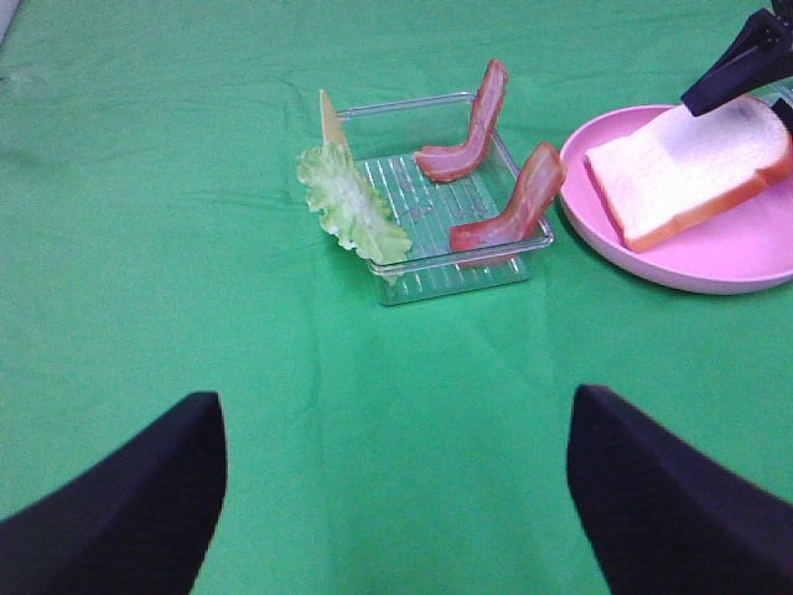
<question>sideways move needed to align with the lettuce? Spell it out.</question>
<answer>two centimetres left</answer>
<question>sideways move needed to align with the plate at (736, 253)? Spell it out.</question>
<answer>twenty-seven centimetres right</answer>
<question>Looking at this photo, what's the depth of the lettuce? Spell it out.</question>
<answer>forty-three centimetres</answer>
<question>Determine the axial distance between the fingertips and the plate. Spell it out.</question>
<answer>thirty-five centimetres</answer>
